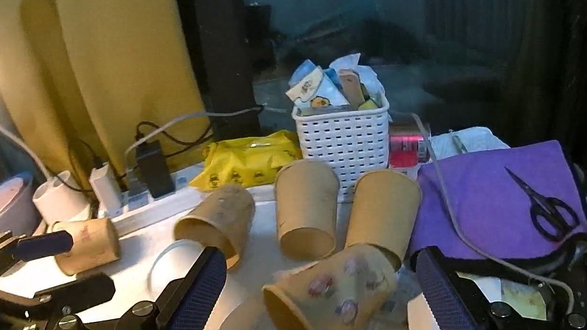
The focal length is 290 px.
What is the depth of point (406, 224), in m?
0.24
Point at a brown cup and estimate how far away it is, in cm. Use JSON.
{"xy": [305, 185], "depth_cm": 28.6}
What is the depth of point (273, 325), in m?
0.22
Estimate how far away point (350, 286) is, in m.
0.18
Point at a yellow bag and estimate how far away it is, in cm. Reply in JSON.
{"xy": [249, 161], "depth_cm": 34.3}
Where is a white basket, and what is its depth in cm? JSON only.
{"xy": [350, 140], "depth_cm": 30.5}
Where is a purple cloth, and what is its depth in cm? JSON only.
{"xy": [490, 207], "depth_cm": 26.0}
